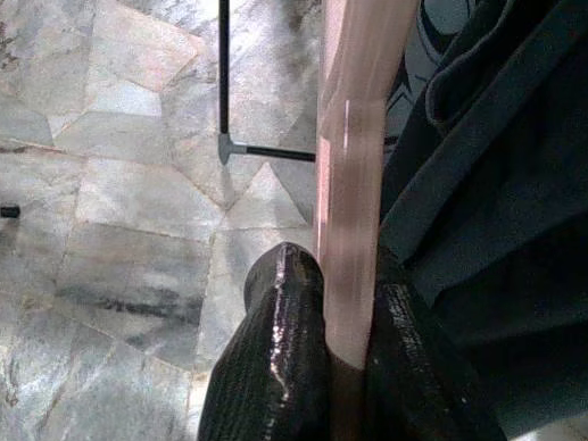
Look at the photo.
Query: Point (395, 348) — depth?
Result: approximately 6.1 centimetres
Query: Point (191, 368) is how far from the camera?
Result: approximately 74.6 centimetres
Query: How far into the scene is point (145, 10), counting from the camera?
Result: approximately 115.8 centimetres
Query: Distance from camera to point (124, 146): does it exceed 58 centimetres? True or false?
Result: true
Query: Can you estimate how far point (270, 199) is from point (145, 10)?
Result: approximately 63.4 centimetres
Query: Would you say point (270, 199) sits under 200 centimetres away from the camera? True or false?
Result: true
